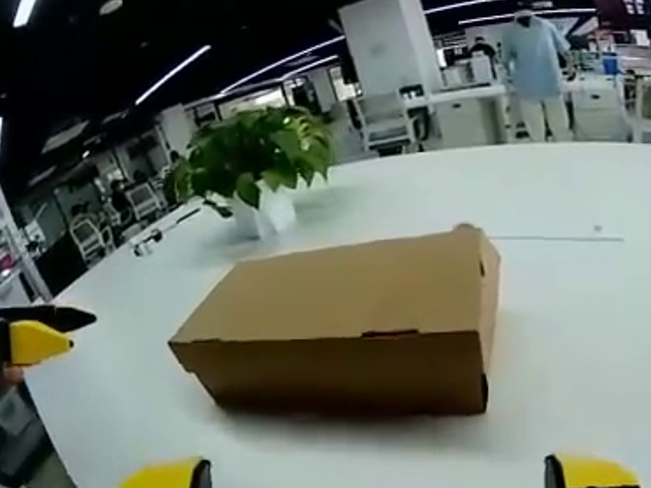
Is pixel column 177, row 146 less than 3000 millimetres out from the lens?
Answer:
nope
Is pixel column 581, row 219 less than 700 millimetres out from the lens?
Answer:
yep
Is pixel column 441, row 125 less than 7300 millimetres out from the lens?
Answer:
yep
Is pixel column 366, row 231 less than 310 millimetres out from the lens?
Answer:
nope
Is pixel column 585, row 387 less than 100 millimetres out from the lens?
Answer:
nope
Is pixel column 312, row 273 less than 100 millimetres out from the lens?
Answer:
nope
